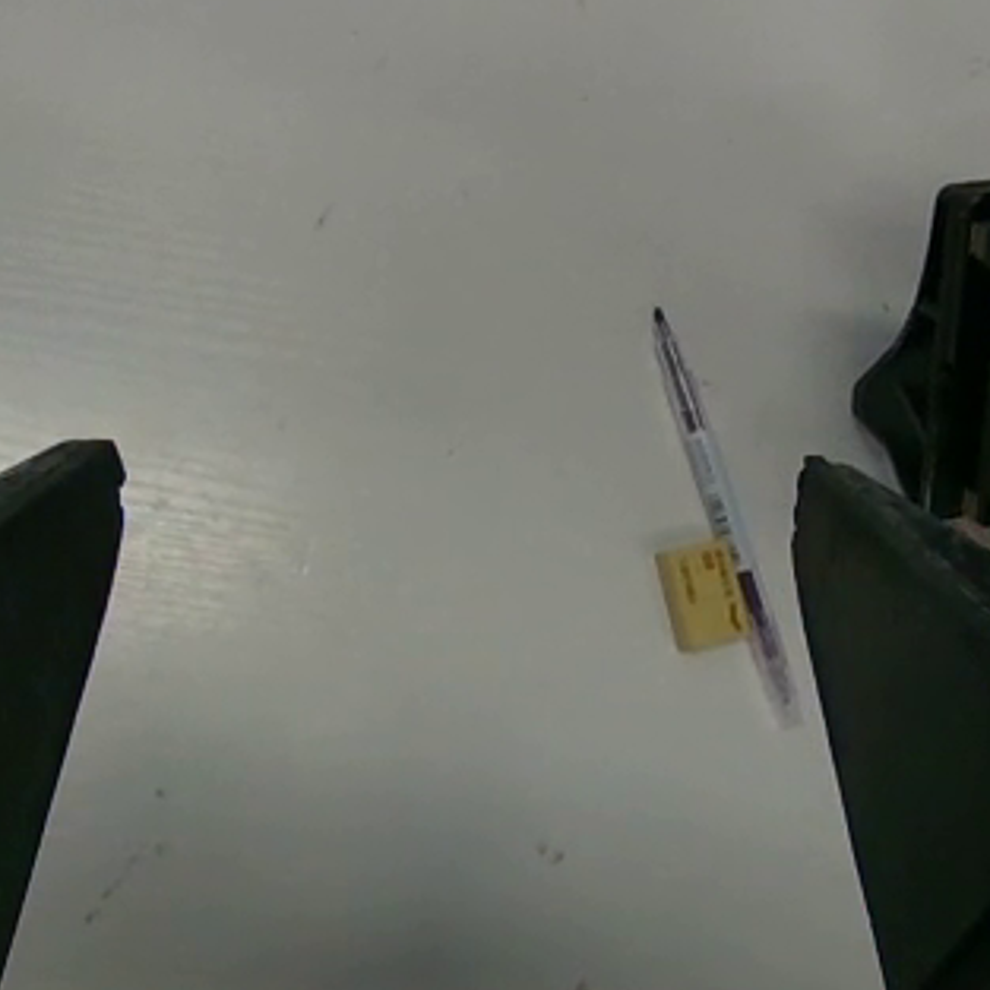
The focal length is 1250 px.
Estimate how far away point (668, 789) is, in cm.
38.9
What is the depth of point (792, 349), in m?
0.437
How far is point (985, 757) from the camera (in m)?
0.090
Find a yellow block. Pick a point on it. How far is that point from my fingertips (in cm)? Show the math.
Where the fingertips would meet: pixel (449, 479), depth ≈ 14.9 cm
Yellow block: pixel (691, 593), depth ≈ 39.7 cm
Forward = object depth - fingertip depth = 39.7 - 14.9 = 24.8 cm
Right of the fingertips ≈ 6.7 cm
Down from the fingertips ≈ 6.4 cm
Straight-line distance = √(forward² + right² + down²) = √(24.8² + 6.7² + 6.4²) = 26.5 cm
